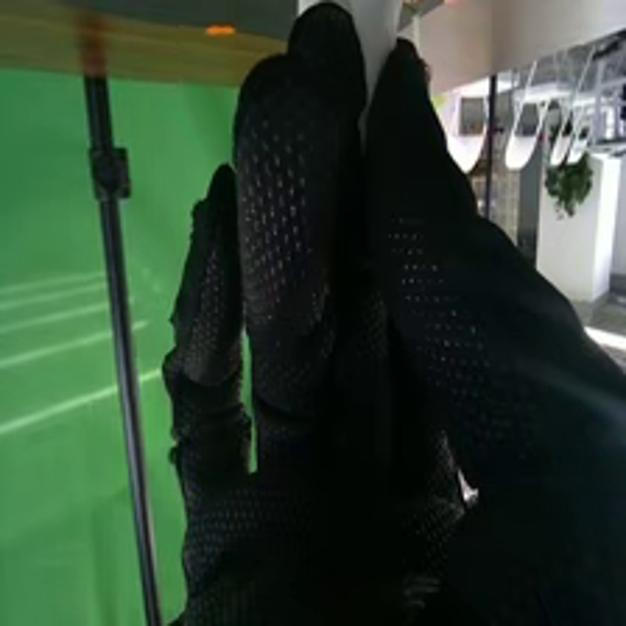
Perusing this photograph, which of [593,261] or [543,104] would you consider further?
[593,261]

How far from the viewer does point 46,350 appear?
38.64 inches

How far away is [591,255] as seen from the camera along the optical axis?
3.590m

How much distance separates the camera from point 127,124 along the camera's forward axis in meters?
1.016

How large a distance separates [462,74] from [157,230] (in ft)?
3.328

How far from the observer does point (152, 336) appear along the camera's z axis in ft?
3.741

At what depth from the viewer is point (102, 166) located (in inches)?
13.28

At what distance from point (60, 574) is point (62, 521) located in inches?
4.20

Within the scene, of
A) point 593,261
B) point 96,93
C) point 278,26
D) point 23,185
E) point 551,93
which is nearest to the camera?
point 278,26

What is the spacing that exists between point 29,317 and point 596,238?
4.798 m

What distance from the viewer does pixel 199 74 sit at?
1.132ft

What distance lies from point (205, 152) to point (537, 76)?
2.565m

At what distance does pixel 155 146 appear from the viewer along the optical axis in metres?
1.066

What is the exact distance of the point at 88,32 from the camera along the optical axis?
245mm

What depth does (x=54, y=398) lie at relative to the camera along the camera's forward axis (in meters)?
1.007

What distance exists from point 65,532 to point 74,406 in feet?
0.825

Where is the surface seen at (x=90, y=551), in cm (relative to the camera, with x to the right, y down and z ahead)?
(-80.6, 48.5, 111.9)

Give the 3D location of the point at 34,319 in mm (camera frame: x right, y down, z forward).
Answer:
(-861, 16, 958)

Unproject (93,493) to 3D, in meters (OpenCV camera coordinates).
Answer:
(-0.785, 0.362, 1.103)

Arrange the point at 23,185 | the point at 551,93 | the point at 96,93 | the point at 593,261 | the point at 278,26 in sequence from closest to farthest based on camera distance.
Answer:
the point at 278,26
the point at 96,93
the point at 23,185
the point at 551,93
the point at 593,261

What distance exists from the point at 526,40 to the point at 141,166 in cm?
108.6

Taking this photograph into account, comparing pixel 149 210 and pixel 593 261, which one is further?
pixel 593 261

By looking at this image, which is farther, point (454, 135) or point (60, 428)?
point (454, 135)
